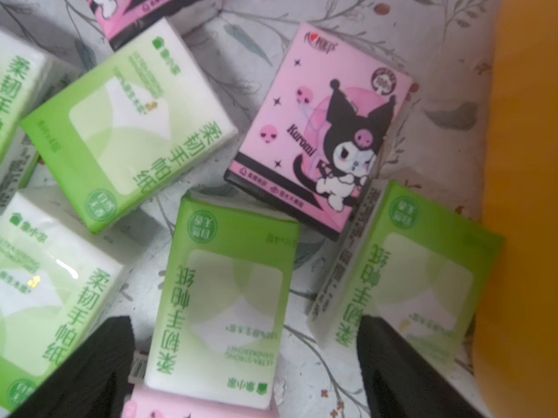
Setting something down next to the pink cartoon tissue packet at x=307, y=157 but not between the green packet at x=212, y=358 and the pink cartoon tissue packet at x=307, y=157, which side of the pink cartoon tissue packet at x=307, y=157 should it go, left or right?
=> right
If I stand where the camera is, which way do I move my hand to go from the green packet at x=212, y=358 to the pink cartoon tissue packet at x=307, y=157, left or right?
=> right
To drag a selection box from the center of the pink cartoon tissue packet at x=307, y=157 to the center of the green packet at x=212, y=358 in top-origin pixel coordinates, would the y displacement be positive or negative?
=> positive
